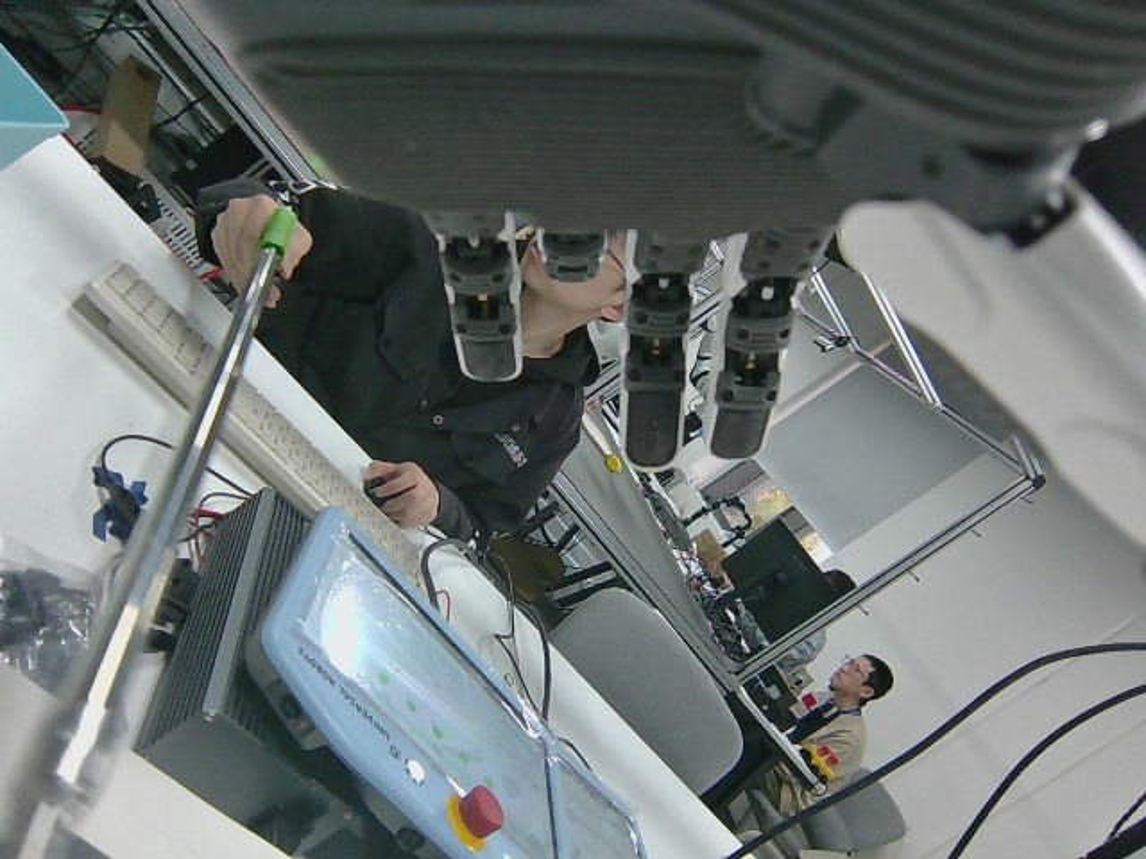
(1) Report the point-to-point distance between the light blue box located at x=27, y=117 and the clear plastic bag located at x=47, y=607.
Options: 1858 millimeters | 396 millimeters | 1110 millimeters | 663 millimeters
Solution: 396 millimeters
